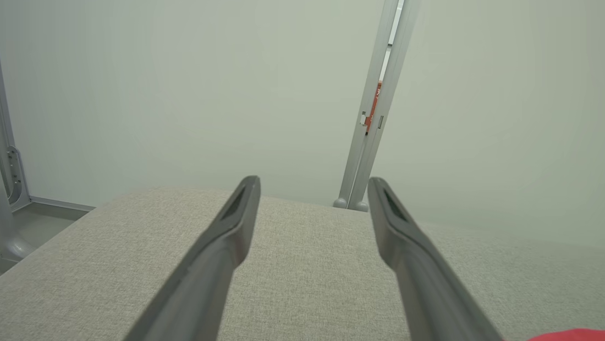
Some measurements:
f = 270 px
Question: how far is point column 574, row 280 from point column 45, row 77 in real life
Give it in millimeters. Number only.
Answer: 1229

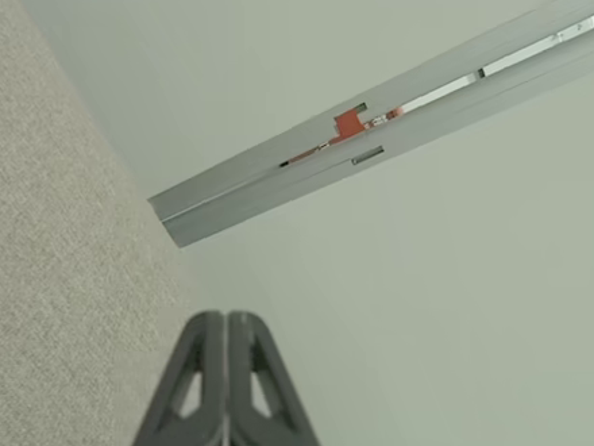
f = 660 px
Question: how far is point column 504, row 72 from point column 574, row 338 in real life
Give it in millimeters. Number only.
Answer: 337

